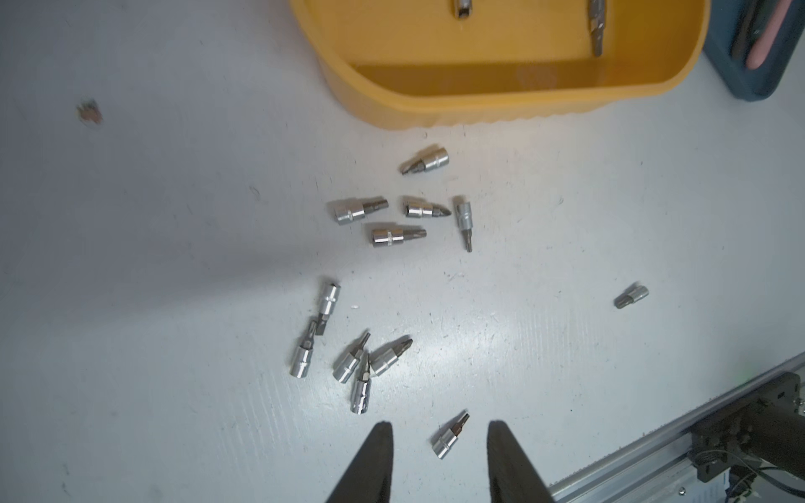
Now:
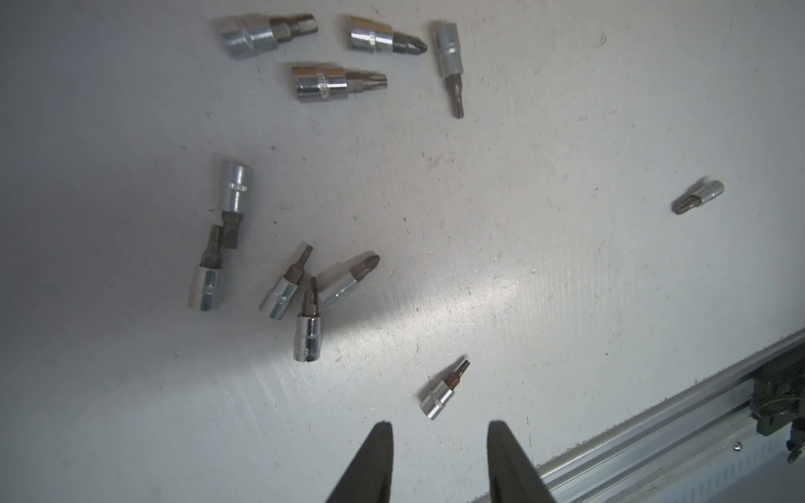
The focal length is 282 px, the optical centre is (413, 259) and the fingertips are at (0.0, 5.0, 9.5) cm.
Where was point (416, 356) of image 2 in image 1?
[431, 410]
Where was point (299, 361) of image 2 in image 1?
[355, 413]
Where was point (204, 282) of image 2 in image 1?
[302, 358]
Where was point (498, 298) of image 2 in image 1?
[491, 367]
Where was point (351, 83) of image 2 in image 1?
[405, 236]
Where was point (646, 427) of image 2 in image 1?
[606, 471]
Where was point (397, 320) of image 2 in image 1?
[419, 383]
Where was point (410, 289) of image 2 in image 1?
[430, 361]
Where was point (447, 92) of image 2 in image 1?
[462, 236]
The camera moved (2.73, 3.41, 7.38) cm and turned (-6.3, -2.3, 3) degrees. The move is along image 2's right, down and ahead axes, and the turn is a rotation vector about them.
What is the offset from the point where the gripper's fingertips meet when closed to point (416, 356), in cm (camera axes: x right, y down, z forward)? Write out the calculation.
Match in image 1: (431, 410)
Lens distortion: small
Corrected for the turn = (431, 410) rotated by (6.3, 2.3, -3) degrees = (448, 371)
Parallax in x = 448 - 416 = 32 px
Pixels from centre = 448 - 413 = 35 px
Depth = (focal length * move right - pixels from centre * move ahead) / parallax = (282 * 2.73 - 35 * 7.38) / 32 = (769.86 - 258.3) / 32 = 511.56 / 32 = 16.0 cm
Right of the camera: about 0.1 cm
Down from the camera: about 5.2 cm
From the fingertips = (right, down, depth) - fingertips = (0.1, 5.2, 16.0) - (0.0, 5.0, 9.5) = (0.1, 0.2, 6.5) cm
Is that point where the fingertips would close? no
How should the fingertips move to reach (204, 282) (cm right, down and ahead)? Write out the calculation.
Match in image 1: (302, 358)
Lens distortion: small
Corrected for the turn = (302, 358) rotated by (6.3, 2.3, -3) degrees = (322, 328)
Parallax in x = 322 - 204 = 118 px
Pixels from centre = 322 - 413 = -91 px
Depth = (focal length * move right - pixels from centre * move ahead) / parallax = (282 * 2.73 - (-91) * 7.38) / 118 = (769.86 - (-671.58)) / 118 = 1441.44 / 118 = 12.2 cm
Right of the camera = (x - centre x) * depth / focal length = (204 - 413) * 12.2 / 282 = -9.0 cm
Down from the camera = (y - centre y) * depth / focal length = (282 - 259) * 12.2 / 282 = 1.0 cm
From the fingertips = (right, down, depth) - fingertips = (-9.0, 1.0, 12.2) - (0.0, 5.0, 9.5) = (-9.0, -4.0, 2.7) cm
Is that point where the fingertips would close? no
